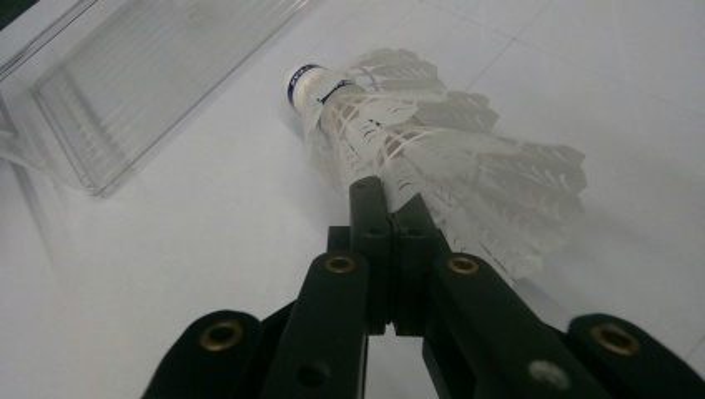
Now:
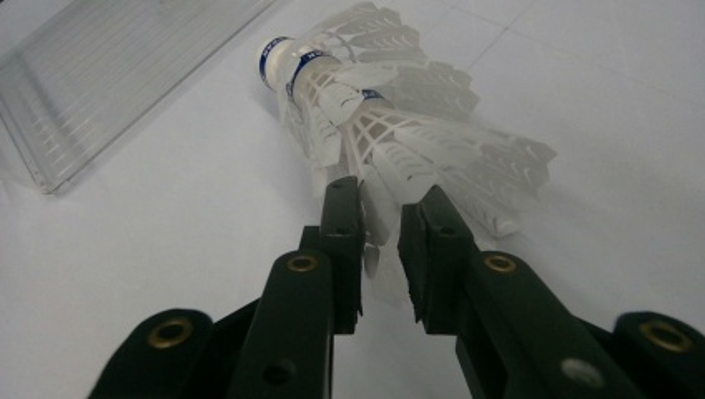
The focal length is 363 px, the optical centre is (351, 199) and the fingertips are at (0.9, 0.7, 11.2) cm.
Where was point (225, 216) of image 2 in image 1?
[253, 218]
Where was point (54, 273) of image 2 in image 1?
[102, 267]
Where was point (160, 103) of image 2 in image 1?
[192, 112]
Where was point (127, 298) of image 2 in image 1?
[168, 291]
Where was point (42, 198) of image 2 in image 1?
[89, 199]
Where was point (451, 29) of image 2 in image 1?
[462, 39]
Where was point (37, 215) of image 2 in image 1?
[85, 214]
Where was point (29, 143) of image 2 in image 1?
[75, 149]
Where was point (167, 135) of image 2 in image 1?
[199, 142]
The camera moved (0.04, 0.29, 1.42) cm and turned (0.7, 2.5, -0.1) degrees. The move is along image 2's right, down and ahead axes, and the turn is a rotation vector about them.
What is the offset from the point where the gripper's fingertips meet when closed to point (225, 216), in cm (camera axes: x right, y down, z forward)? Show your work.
Same point in image 1: (253, 218)
Lens distortion: small
Without the rotation = (253, 218) rotated by (-0.7, -2.5, 0.1) degrees = (236, 223)
Shift in x = 236 - 225 = 11 px
Pixels from centre = 236 - 351 = -115 px
Depth = (focal length * move right - pixels from centre * move ahead) / shift = (363 * 0.04 - (-115) * 1.42) / 11 = (14.52 - (-163.3)) / 11 = 177.82 / 11 = 16.2 cm
Right of the camera = (x - centre x) * depth / focal length = (225 - 351) * 16.2 / 363 = -5.6 cm
Down from the camera = (y - centre y) * depth / focal length = (216 - 199) * 16.2 / 363 = 0.8 cm
From the fingertips = (right, down, depth) - fingertips = (-5.6, 0.8, 16.2) - (0.9, 0.7, 11.2) = (-6.5, 0.1, 5.0) cm
If I closed now, would that point be between the fingertips? no
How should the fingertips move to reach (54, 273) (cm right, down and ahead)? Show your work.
Same point in image 1: (102, 267)
Lens distortion: small
Without the rotation = (102, 267) rotated by (-0.7, -2.5, 0.1) degrees = (77, 273)
Shift in x = 77 - 54 = 23 px
Pixels from centre = 77 - 351 = -274 px
Depth = (focal length * move right - pixels from centre * move ahead) / shift = (363 * 0.04 - (-274) * 1.42) / 23 = (14.52 - (-389.08)) / 23 = 403.6 / 23 = 17.5 cm
Right of the camera ~ -14.5 cm
Down from the camera ~ 3.6 cm
From the fingertips = (right, down, depth) - fingertips = (-14.5, 3.6, 17.5) - (0.9, 0.7, 11.2) = (-15.4, 2.9, 6.3) cm
If I closed now, would that point be between the fingertips? no
